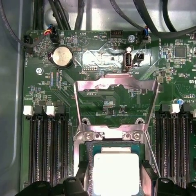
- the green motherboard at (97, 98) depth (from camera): 0.165 metres
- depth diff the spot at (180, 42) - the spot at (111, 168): 0.028 metres
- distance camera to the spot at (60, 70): 0.168 metres
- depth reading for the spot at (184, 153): 0.155 metres
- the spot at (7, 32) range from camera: 0.145 metres
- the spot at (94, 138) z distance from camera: 0.156 metres
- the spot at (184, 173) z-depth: 0.154 metres
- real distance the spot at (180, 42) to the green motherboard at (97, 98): 0.106 metres
